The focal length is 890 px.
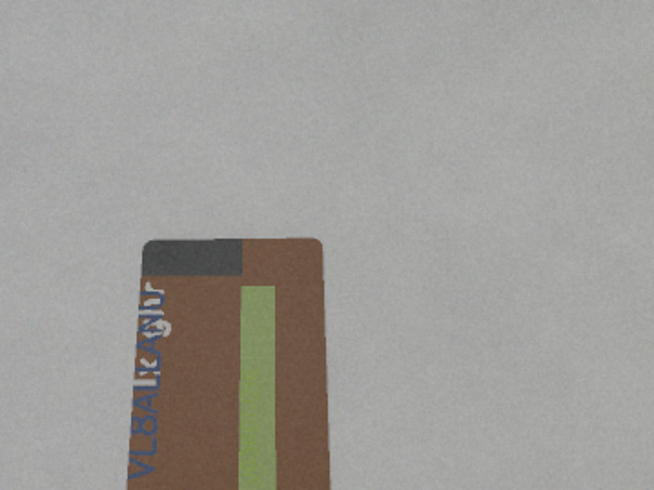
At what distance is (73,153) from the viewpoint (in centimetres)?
28.2

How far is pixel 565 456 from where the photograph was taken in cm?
24.3

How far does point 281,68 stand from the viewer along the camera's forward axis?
0.987 ft

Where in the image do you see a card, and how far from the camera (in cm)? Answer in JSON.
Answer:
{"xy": [230, 387], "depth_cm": 24.6}

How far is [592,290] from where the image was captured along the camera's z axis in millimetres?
267

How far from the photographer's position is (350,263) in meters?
0.267

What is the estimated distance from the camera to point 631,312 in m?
0.264

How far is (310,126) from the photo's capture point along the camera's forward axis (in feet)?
0.952

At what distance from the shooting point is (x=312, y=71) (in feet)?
0.986

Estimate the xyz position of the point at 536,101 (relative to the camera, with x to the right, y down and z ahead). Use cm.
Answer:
(6.4, -4.5, 29.8)
